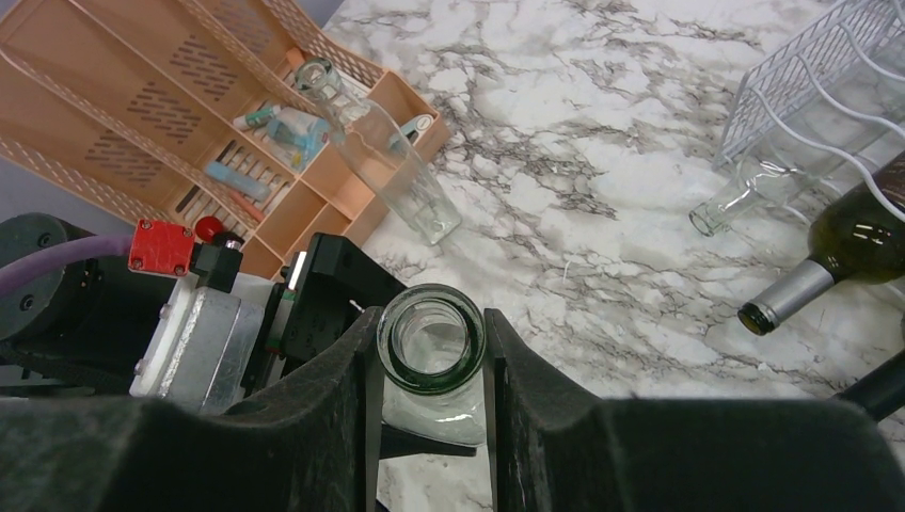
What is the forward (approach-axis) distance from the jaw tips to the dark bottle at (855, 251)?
About 15.1 cm

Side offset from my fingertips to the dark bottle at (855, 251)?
31.6 cm right

